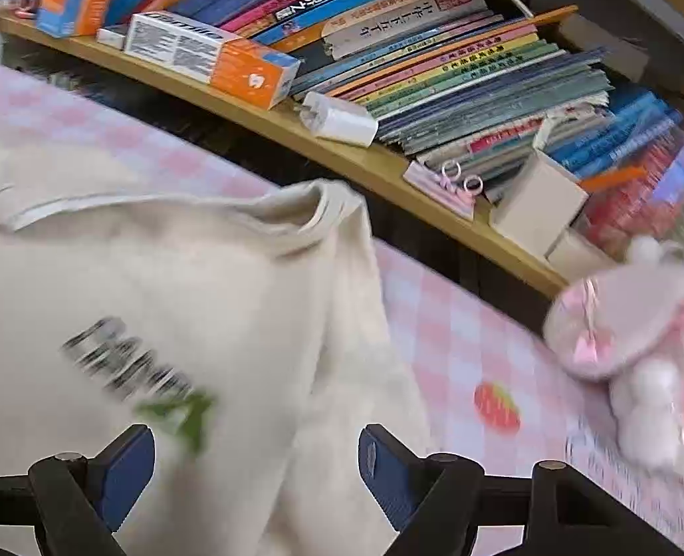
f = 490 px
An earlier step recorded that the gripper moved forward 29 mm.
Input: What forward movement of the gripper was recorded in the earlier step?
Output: The recorded forward movement was 29 mm.
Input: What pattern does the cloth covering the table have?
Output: The cloth has a pink and white checked pattern.
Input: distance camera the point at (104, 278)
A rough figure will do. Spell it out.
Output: eight inches
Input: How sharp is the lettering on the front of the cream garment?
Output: Blurred and difficult to read.
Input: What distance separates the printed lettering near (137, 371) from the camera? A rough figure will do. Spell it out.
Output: seven inches
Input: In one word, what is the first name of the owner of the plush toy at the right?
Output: Unknown
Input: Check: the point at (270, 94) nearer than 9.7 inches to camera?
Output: no
